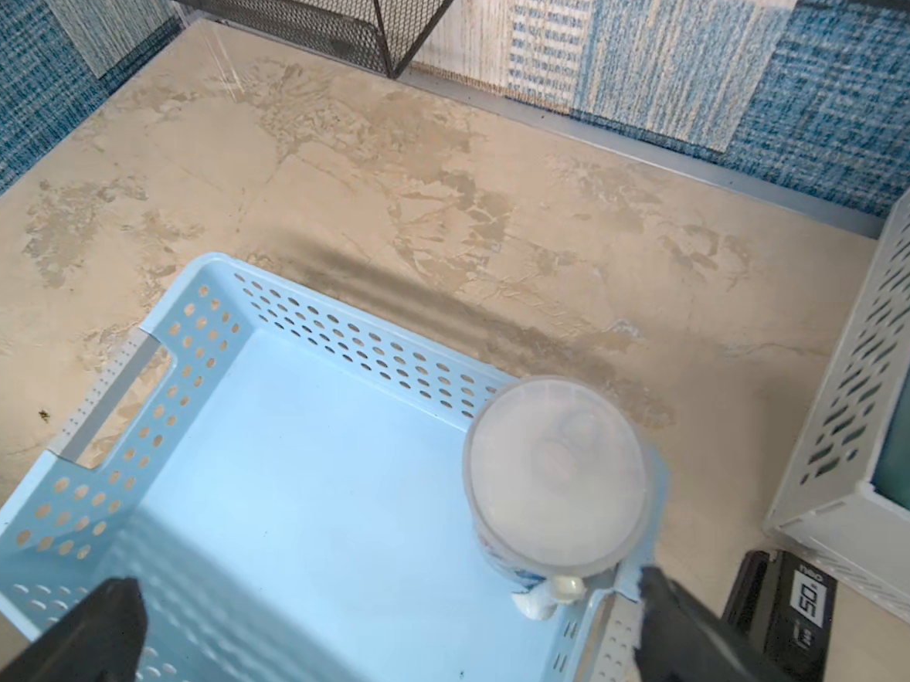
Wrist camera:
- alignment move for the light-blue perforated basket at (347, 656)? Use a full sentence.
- For the TCP to aim directly at the light-blue perforated basket at (347, 656), the required in-plane correction is 2.5 centimeters to the left and 20.7 centimeters down.
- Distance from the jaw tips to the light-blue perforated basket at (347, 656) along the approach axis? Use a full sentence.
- To be level with the light-blue perforated basket at (347, 656), the gripper must still advance 12.2 centimeters.
